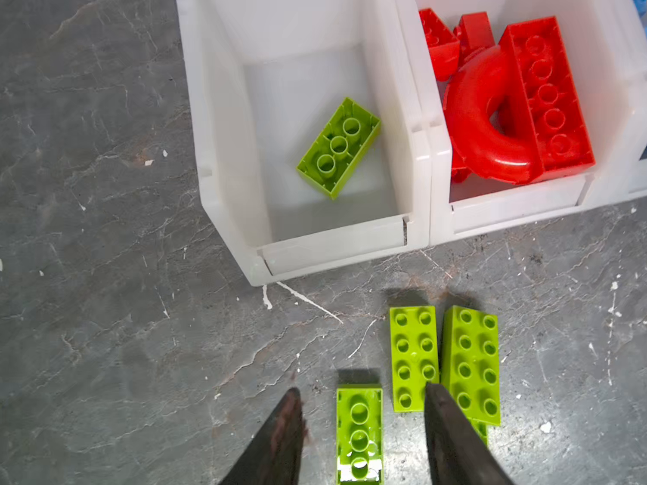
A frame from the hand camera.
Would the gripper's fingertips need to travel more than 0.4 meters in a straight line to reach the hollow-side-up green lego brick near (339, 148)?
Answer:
No
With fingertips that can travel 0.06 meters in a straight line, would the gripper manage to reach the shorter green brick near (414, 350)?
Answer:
No
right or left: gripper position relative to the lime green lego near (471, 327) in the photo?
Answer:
left
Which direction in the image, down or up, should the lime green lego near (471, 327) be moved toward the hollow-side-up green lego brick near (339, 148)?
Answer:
up
